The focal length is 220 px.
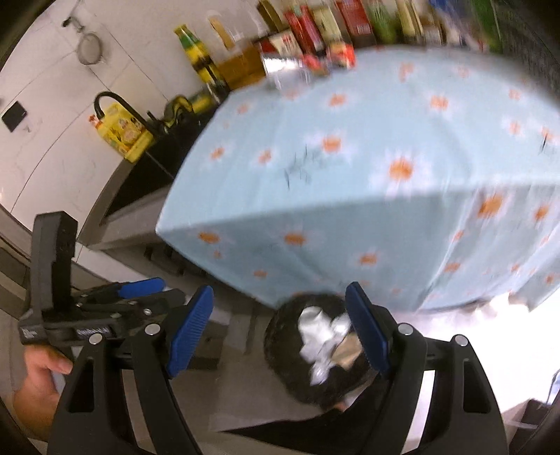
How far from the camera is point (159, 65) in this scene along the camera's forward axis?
18.33 inches

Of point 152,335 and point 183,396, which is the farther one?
point 183,396

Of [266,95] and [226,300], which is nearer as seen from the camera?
[266,95]

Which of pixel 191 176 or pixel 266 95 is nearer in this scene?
pixel 191 176

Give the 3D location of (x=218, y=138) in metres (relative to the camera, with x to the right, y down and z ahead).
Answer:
(-0.098, -0.156, 0.328)

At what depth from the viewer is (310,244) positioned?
9.06 inches

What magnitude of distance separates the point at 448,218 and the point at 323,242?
0.424 ft

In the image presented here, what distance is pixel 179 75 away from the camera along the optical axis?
510 millimetres

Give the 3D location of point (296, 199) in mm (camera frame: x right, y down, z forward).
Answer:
(16, -28, 181)

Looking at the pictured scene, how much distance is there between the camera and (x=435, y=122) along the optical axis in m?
0.153

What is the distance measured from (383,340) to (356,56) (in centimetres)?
49.8

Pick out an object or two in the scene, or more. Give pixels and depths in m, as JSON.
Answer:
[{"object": "flowered blue cloth", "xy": [385, 116], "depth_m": 0.187}]

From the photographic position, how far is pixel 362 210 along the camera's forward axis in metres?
0.163

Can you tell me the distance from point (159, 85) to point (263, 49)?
0.430m

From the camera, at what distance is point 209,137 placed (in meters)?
0.349

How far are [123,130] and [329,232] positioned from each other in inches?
30.73

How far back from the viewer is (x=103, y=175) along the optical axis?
55.3 centimetres

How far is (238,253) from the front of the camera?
283 mm
